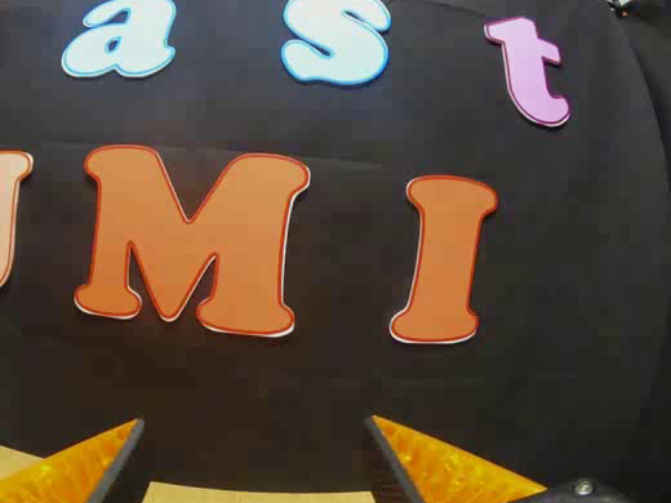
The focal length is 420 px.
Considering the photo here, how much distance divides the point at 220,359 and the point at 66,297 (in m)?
0.274

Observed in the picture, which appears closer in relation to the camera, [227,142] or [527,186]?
[227,142]

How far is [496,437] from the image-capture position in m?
0.685

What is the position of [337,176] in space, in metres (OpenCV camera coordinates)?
(0.005, -0.128, 0.614)

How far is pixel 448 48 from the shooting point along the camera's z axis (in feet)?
2.183

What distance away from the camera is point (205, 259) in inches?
22.77

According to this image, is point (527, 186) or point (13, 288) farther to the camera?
point (527, 186)

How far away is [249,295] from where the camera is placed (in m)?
0.593

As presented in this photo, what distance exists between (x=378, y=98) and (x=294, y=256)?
32.0cm

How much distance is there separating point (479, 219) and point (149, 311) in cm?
54.9

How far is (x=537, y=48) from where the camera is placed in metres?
0.710

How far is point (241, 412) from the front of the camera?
2.005ft

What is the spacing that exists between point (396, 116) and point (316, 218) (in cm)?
23.4

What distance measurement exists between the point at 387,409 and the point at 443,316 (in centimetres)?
19.7

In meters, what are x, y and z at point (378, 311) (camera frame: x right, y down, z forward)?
(0.069, 0.104, 0.631)

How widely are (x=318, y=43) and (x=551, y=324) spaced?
2.290ft

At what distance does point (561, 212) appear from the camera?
690mm

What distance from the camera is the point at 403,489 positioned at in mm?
92

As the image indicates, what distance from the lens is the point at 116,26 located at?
55.9 cm

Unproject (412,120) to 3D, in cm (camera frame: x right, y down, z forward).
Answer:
(13.3, -23.9, 64.1)

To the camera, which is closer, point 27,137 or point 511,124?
point 27,137
